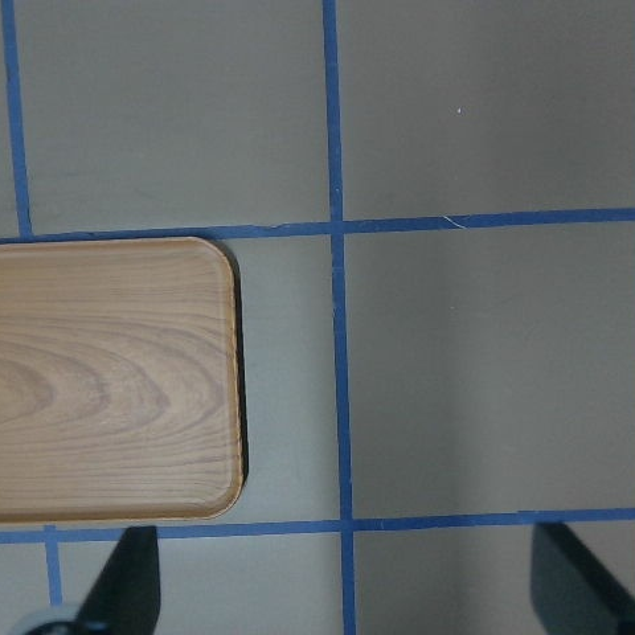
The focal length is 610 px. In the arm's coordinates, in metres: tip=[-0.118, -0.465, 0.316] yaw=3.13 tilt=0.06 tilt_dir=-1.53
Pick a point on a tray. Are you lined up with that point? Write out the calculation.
Tray: pixel (53, 382)
Where the gripper would land: (313, 370)
Error right in the image ≈ -0.209 m
Error up in the image ≈ -0.005 m
Image right, in the arm's axes = (cos(yaw), sin(yaw)) = (cos(3.13), sin(3.13)) = (-1.000, 0.012)
Image up, in the arm's axes = (-sin(yaw), cos(yaw)) = (-0.012, -1.000)
Move = error right × image right + error up × image up = -0.209 × (-1.000, 0.012) + (-0.005) × (-0.012, -1.000) = (0.209, 0.002) m
Target = tip + move = (-0.118, -0.465) + (0.209, 0.002) = (0.091, -0.463) m
Length of the move = √(0.209² + 0.002²) = 0.209 m
Lined up (within 0.02 m)? 0.209 ≥ 0.02, so no
